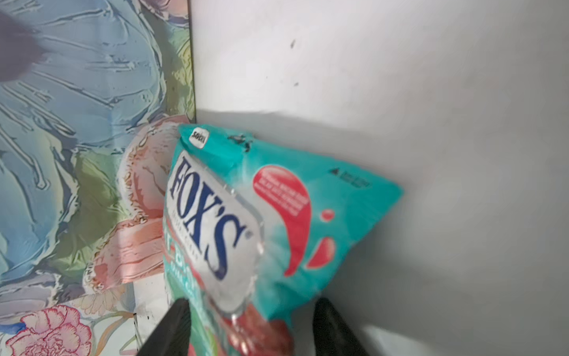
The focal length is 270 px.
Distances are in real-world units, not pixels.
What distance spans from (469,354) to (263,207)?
0.06 m

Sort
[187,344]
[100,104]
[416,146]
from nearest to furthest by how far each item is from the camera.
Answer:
[416,146], [187,344], [100,104]

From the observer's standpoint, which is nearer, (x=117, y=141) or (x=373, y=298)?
(x=373, y=298)

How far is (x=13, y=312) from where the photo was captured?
0.382 feet

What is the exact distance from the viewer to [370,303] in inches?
3.37

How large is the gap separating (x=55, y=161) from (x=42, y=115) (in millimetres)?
19

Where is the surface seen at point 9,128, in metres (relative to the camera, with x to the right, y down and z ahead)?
(-0.112, -0.019, 0.093)

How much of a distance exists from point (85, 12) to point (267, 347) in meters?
0.16

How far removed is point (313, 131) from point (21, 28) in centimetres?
13.0

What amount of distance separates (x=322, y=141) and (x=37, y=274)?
0.14 m

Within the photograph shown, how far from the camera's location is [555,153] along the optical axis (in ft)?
0.17

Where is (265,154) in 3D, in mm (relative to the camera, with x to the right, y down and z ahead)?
(-7, -8, 94)

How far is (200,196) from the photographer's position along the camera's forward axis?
4.21 inches

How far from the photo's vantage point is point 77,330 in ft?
1.66

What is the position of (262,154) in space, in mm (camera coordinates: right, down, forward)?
(-9, -8, 95)

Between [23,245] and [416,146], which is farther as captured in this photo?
[23,245]

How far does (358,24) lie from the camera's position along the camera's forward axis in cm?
7.4

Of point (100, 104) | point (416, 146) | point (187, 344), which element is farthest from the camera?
point (100, 104)

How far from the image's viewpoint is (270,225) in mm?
80

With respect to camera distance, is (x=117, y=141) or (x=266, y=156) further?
(x=117, y=141)

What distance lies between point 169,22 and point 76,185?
0.340 feet

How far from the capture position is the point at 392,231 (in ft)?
0.25

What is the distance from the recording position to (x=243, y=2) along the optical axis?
4.41 inches
